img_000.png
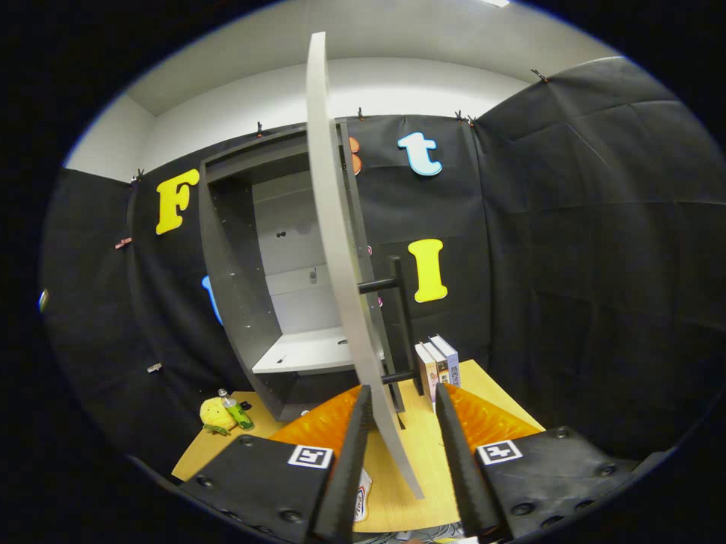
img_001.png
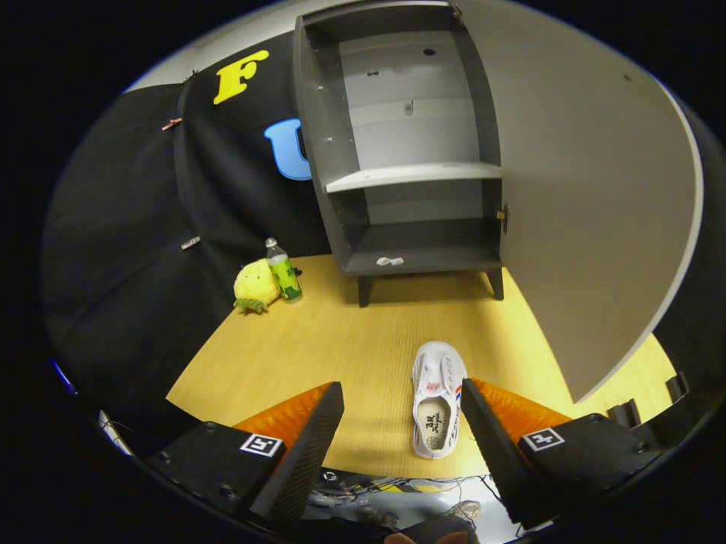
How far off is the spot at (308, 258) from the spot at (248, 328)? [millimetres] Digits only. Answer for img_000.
305

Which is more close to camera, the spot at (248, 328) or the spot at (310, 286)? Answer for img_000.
spot at (248, 328)

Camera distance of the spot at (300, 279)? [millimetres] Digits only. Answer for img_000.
775

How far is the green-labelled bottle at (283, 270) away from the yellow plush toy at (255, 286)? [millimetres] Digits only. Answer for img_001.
110

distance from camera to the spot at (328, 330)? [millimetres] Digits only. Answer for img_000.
775

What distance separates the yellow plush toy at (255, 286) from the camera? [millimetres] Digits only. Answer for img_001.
674

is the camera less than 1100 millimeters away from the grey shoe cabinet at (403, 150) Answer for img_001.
yep

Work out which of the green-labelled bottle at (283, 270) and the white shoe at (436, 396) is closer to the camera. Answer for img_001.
white shoe

